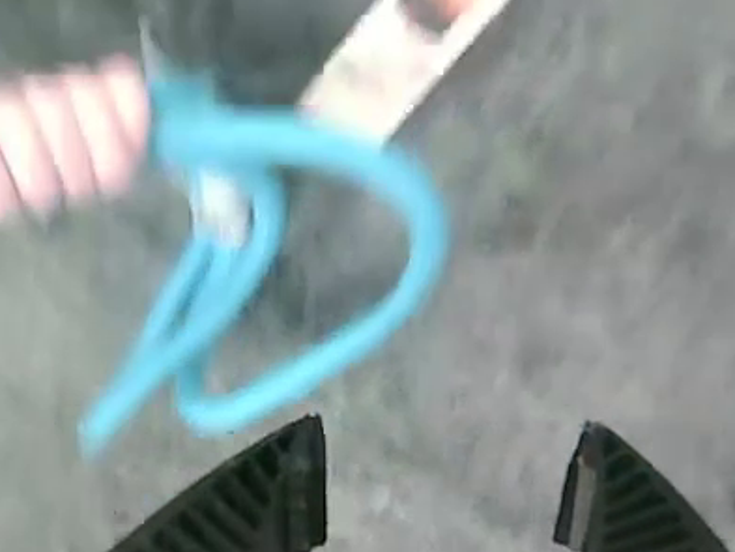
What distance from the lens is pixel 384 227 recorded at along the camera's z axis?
17.1 centimetres

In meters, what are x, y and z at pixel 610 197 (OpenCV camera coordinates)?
(0.049, -0.016, 0.169)

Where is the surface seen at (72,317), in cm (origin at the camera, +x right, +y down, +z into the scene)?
(-6.1, 0.9, 17.8)

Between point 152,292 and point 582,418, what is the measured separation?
3.78 inches

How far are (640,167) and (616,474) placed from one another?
7.5 centimetres

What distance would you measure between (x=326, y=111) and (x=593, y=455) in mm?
76

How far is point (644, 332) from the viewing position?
0.177 metres

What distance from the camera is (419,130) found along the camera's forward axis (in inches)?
6.51

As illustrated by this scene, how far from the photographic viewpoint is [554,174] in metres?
0.168

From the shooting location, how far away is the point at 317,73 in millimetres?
162

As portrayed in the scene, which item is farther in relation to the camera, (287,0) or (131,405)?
(131,405)

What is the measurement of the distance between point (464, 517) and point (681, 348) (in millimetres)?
61

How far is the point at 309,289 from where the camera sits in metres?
0.175

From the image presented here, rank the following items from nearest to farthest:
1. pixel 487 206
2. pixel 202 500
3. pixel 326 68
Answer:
pixel 202 500, pixel 326 68, pixel 487 206

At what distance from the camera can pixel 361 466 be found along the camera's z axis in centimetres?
18.7

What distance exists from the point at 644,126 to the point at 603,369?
0.052m

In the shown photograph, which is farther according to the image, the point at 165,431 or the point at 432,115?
the point at 165,431

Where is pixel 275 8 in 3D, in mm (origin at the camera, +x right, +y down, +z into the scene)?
(-17, -49, 159)

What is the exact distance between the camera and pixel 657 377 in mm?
180

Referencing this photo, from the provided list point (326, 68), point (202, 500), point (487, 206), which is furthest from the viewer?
point (487, 206)

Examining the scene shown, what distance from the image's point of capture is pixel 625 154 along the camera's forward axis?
0.547 ft

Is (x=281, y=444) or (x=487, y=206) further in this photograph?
(x=487, y=206)
